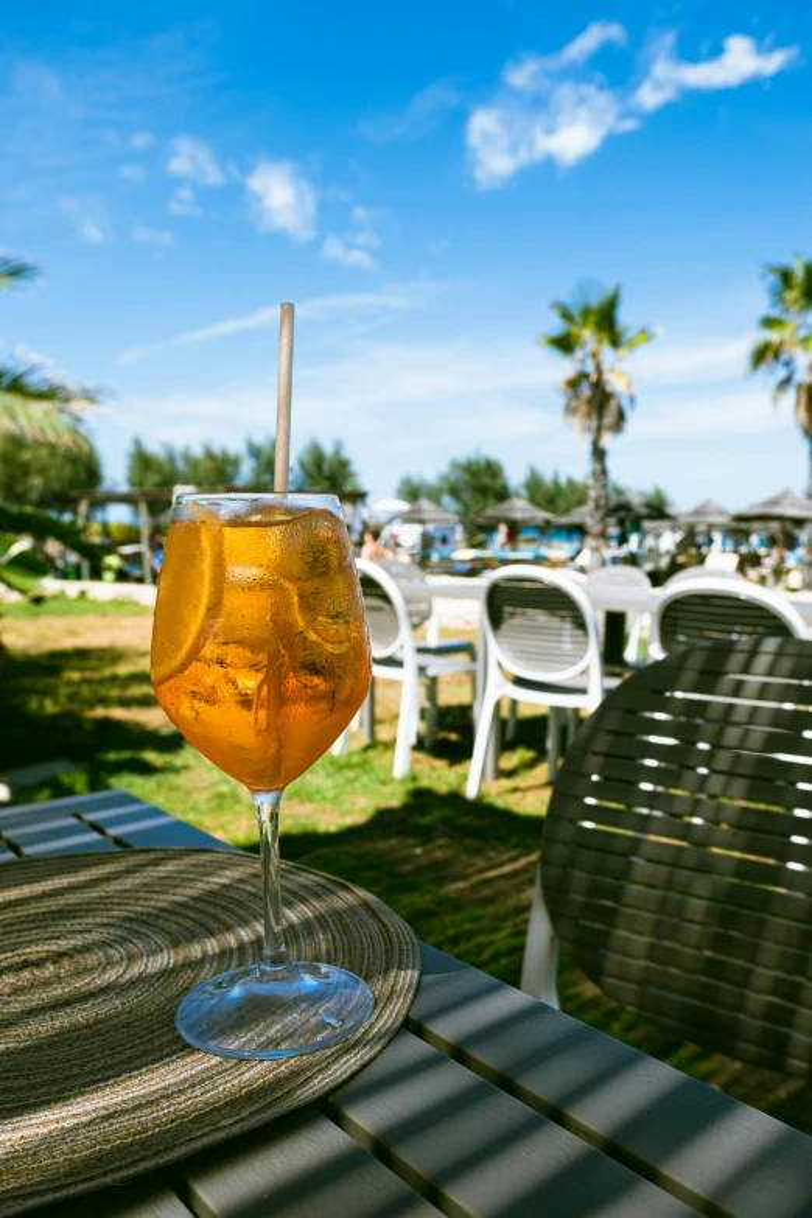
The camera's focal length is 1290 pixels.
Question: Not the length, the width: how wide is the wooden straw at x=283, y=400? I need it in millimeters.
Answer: 5 millimeters

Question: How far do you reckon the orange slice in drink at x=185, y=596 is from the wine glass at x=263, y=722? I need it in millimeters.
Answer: 59 millimeters

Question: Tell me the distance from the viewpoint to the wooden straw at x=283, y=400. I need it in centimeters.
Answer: 50.2 centimeters

